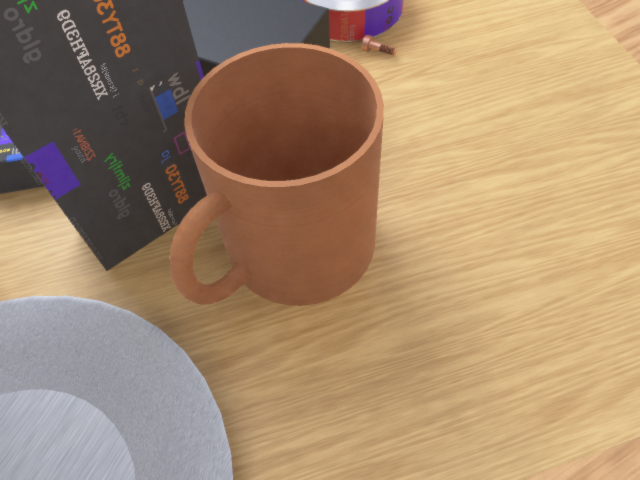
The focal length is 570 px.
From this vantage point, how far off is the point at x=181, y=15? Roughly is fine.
The estimated depth of the point at x=181, y=15 from the camera is 25 cm.
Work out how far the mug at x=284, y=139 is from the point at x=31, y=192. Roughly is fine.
The segment joining the mug at x=284, y=139 and the point at x=31, y=192 has a length of 17 cm.
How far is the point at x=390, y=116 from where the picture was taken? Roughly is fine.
Looking through the camera, the point at x=390, y=116 is about 39 cm away.
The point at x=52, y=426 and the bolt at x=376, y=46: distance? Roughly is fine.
Between the point at x=52, y=426 and the bolt at x=376, y=46, the distance is 32 cm.
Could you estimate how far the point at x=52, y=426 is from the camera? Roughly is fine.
The estimated depth of the point at x=52, y=426 from the camera is 28 cm.
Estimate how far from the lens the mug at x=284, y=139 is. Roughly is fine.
Measured from the camera, the mug at x=284, y=139 is 32 cm away.
